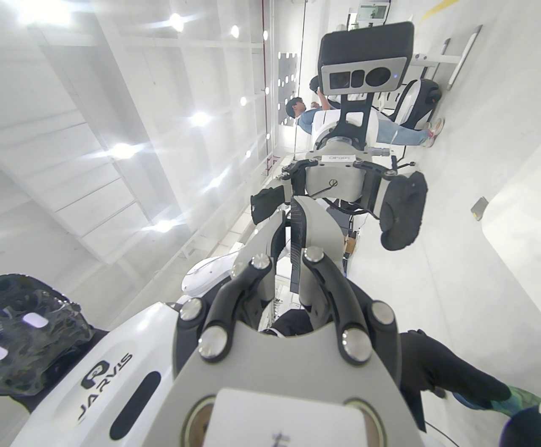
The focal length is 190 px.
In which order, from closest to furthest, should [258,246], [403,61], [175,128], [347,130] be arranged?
[258,246], [403,61], [347,130], [175,128]

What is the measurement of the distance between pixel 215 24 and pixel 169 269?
5.57m

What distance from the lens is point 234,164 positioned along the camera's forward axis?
5.73 meters

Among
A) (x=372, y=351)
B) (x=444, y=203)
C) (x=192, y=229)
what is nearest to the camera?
(x=372, y=351)

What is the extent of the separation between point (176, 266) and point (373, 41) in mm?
5533

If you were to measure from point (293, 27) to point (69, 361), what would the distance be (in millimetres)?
7975

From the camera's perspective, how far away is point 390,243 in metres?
0.16

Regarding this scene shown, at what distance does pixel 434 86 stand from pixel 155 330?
2959mm

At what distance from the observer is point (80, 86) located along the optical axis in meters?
2.67

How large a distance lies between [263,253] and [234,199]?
624.4 cm

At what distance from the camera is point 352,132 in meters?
0.24

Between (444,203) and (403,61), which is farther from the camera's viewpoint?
(444,203)

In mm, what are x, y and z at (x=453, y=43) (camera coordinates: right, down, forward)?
(1800, -1779, 2030)

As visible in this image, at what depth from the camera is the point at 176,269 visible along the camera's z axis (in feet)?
15.32

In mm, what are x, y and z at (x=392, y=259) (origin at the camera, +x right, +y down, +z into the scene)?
(1322, 628, 2350)

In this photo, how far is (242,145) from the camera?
5.79 m

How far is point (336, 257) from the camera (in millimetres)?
95

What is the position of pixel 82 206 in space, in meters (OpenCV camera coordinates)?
(-3.222, -0.035, 2.975)

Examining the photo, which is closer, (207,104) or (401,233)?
(401,233)

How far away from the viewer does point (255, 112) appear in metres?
5.93

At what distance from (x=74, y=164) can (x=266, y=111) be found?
5.20 m

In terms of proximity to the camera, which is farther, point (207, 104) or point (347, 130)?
point (207, 104)

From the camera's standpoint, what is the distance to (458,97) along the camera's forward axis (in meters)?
1.76
